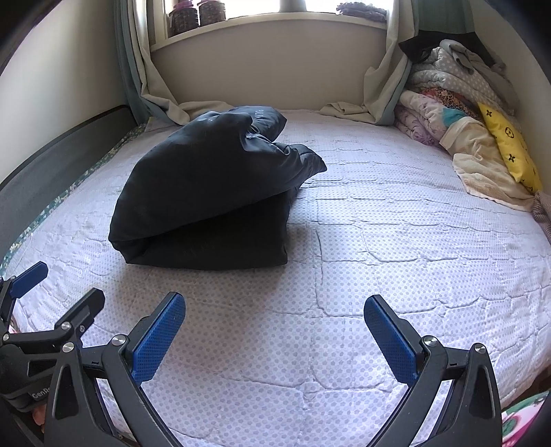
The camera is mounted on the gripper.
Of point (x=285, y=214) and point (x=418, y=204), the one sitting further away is point (x=418, y=204).
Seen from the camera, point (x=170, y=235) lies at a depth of 23.9 cm.
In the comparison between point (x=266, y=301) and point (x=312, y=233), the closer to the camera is point (x=266, y=301).
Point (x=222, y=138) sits 14.0 cm from the camera.
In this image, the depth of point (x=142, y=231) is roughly 21.3 cm.
